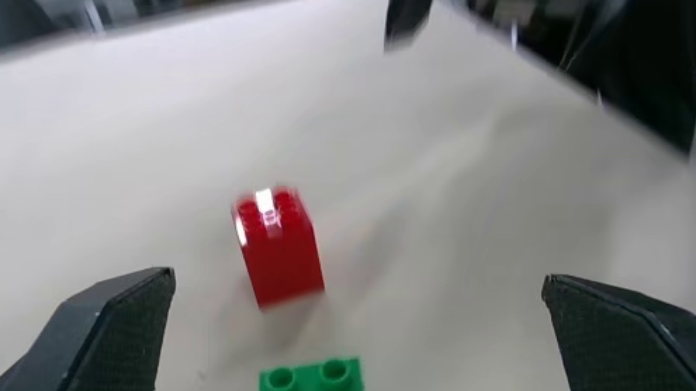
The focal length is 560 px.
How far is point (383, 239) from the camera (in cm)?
28.0
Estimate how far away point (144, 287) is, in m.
0.089
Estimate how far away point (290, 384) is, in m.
0.153
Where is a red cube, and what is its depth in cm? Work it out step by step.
Position in the image: (272, 221)
Endpoints: (262, 189), (294, 297)
Size in the image = sqrt((294 - 262)**2 + (297 - 189)**2) = 113 px
Real size ~ 5.0 cm
Depth = focal length * real size / size in the image = 560 * 5.0 / 113 = 24.8 cm
